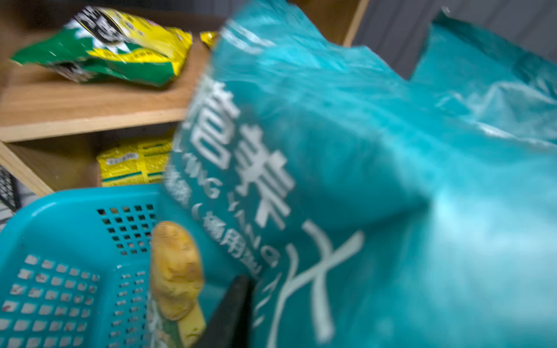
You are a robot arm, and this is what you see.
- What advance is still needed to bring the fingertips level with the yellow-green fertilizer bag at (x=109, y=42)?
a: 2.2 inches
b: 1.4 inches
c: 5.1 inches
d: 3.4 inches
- c
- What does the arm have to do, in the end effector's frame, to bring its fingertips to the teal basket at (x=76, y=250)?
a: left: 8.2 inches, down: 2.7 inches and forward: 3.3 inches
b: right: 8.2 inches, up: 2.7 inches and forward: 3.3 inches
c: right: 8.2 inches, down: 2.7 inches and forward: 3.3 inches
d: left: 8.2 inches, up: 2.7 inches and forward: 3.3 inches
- a
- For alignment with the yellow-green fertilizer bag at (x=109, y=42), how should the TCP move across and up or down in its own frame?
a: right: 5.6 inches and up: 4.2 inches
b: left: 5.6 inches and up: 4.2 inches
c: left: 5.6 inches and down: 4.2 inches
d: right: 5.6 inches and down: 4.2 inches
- b
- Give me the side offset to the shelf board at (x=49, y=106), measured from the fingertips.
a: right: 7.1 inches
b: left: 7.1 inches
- b
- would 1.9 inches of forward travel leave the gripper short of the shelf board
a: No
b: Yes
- b
